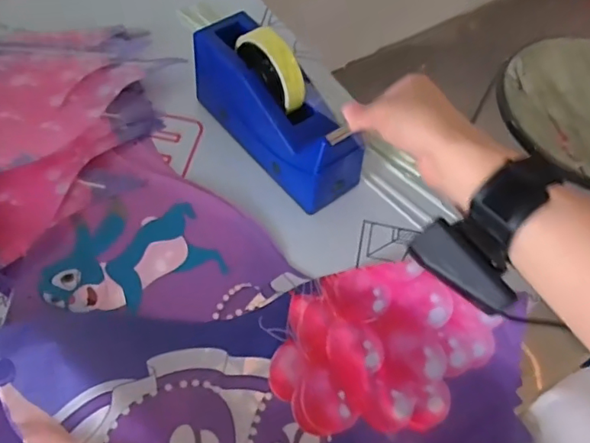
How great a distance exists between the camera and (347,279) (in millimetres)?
509

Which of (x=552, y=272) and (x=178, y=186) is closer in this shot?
(x=552, y=272)

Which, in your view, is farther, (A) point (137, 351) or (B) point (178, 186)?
(B) point (178, 186)

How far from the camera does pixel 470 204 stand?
340 mm

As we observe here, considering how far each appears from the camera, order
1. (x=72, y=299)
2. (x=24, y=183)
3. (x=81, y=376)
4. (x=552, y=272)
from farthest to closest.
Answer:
(x=24, y=183) → (x=72, y=299) → (x=81, y=376) → (x=552, y=272)

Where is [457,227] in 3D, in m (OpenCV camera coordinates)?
(0.104, 0.004, 0.343)

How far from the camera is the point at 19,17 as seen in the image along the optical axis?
0.68 meters

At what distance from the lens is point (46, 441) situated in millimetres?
405

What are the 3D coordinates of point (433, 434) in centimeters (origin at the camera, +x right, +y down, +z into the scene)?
(13.9, 21.4, 54.0)

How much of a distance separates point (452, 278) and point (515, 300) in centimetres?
3.9

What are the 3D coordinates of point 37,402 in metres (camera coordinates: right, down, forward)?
(-0.204, 0.144, 0.424)

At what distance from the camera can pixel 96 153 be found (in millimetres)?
555

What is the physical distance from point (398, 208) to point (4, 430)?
15.76 inches

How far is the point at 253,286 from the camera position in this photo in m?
0.50

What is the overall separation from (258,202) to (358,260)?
11.8 cm

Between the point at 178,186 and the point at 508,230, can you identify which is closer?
the point at 508,230

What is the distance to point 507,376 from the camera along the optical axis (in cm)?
46.2

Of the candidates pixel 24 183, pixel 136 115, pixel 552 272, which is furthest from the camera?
pixel 136 115

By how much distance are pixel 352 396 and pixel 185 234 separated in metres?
0.22

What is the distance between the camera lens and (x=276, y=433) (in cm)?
42.9

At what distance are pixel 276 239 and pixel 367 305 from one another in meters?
0.11

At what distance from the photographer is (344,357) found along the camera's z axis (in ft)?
1.54

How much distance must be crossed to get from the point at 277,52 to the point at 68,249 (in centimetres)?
27.0
